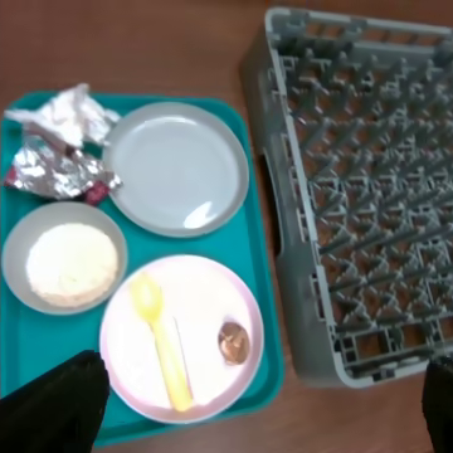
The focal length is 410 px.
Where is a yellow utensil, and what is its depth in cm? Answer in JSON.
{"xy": [146, 293], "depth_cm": 47.6}
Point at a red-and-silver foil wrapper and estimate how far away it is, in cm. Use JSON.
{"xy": [54, 171], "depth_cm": 45.9}
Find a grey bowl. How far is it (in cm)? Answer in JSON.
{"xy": [59, 213], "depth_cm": 45.2}
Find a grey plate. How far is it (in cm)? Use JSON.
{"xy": [174, 155], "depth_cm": 54.7}
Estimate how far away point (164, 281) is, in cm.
49.0
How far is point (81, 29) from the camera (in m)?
0.563
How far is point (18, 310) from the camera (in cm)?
43.8
